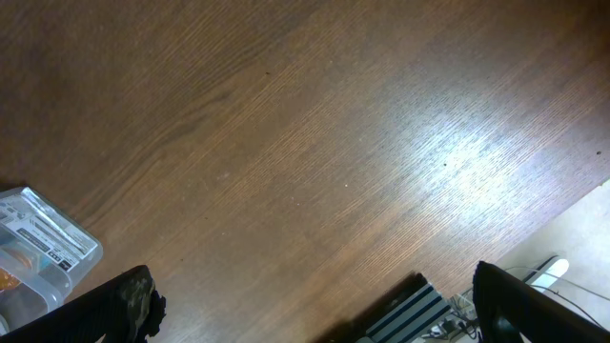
Prompt: distance gripper fingertips→the container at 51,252 (centimetres)?
Response: 31.3 centimeters

Prompt: Determine the lateral and vertical displacement of the end effector required to align it with the ribbed black strip at 388,320 in the gripper's own frame. Report lengths in centimetres.
Response: Right by 10.9 centimeters; down by 26.8 centimeters

Prompt: What is the projected distance from the fingertips to the ribbed black strip at 388,320 along the approach direction (centimetres)?
Response: 20.8 centimeters

